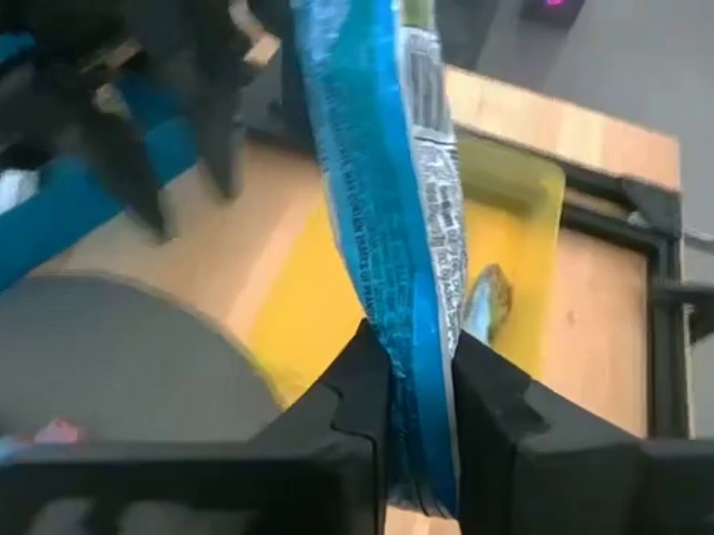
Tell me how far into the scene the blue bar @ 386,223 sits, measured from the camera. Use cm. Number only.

8.7

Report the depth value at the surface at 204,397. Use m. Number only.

0.344

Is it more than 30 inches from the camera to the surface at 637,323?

no

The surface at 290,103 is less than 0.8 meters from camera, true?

yes

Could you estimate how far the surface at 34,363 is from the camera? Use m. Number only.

0.343

